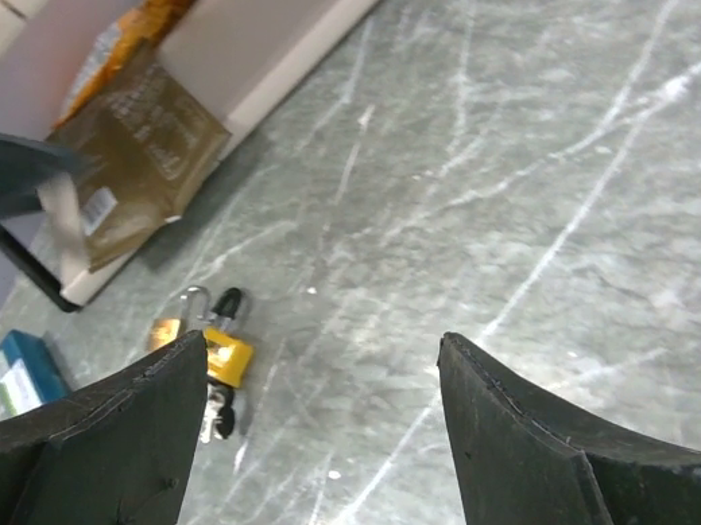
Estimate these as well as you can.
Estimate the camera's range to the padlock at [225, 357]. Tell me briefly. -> Estimated at 415 mm.
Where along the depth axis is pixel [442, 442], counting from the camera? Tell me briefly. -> About 326 mm from the camera.
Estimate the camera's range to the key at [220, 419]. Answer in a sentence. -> The depth is 403 mm.
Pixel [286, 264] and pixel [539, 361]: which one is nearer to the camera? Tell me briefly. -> Pixel [539, 361], by the look of it.
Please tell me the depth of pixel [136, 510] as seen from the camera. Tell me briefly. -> 96 mm or so.
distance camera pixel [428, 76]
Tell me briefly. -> 453 mm or so.
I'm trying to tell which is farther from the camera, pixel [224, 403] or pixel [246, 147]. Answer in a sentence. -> Pixel [246, 147] lies farther out.
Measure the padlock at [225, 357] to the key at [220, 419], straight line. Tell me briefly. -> Estimated: 47 mm.
